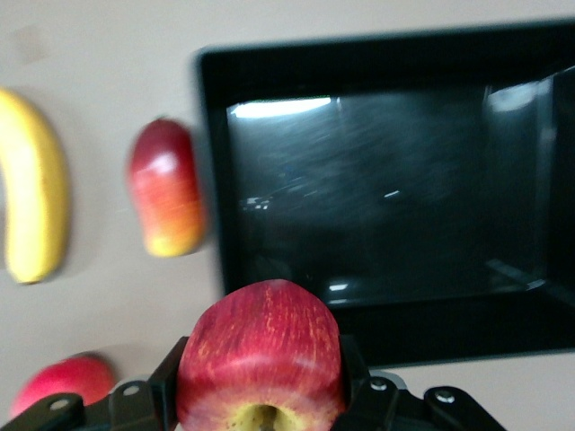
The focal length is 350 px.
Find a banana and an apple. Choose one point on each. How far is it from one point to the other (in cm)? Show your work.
Banana: pixel (32, 163), depth: about 29.8 cm
Apple: pixel (260, 368), depth: about 11.0 cm
Offset across the image: about 23.4 cm
Depth offset = 29.8 - 11.0 = 18.8 cm
Distance = sqrt(offset across the image^2 + depth offset^2) = sqrt(23.4^2 + 18.8^2) = 30.0 cm
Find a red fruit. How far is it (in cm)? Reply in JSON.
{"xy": [86, 376], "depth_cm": 32.4}
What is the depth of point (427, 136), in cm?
32.8
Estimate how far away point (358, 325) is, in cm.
33.3
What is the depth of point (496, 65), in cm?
29.7
